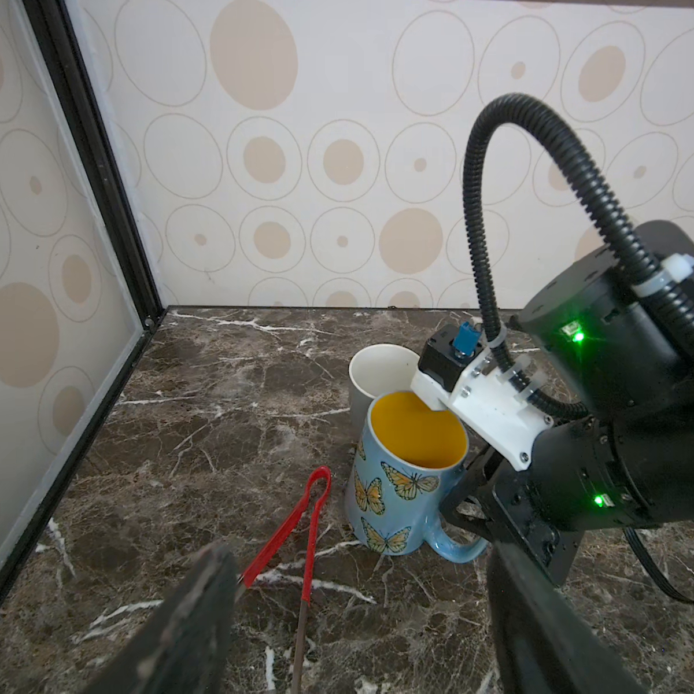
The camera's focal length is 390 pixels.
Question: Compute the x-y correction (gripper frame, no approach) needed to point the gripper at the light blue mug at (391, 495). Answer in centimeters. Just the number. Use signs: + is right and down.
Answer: (2.5, 14.2)

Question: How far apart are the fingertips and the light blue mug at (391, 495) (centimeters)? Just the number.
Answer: 21.4

